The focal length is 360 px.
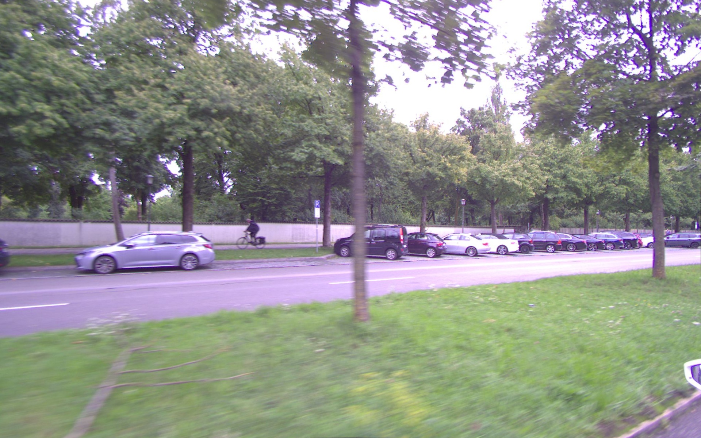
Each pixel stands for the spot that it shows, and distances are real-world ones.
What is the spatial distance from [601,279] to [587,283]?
1.63ft

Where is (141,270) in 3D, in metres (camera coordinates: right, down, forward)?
(-7.73, 1.70, 13.12)

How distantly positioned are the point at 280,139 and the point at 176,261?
837cm

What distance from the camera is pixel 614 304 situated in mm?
5918

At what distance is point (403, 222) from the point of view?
129 ft

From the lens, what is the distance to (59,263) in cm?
1345

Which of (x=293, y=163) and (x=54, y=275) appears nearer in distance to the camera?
(x=54, y=275)

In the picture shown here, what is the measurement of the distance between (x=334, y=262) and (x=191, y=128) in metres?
8.04

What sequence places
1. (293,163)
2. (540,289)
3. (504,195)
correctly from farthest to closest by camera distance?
1. (504,195)
2. (293,163)
3. (540,289)

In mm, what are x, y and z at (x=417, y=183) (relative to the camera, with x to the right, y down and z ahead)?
(4519, -2541, 25184)

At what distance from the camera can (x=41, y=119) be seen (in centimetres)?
1150

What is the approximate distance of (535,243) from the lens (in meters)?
28.0

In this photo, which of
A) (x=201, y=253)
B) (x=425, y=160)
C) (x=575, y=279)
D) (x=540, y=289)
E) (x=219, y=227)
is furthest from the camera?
(x=219, y=227)

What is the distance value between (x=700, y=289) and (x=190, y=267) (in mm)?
14839

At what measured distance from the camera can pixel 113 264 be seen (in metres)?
12.9

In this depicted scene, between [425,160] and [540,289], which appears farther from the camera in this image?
[425,160]

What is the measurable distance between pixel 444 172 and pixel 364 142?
24.4ft

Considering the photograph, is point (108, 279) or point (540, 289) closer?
point (540, 289)

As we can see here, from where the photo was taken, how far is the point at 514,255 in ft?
70.0

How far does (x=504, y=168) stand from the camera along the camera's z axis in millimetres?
27167

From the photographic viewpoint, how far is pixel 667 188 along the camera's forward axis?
40919 mm

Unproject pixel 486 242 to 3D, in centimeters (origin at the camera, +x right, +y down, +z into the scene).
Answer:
(838, 126, 2267)

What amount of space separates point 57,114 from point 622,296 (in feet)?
54.4
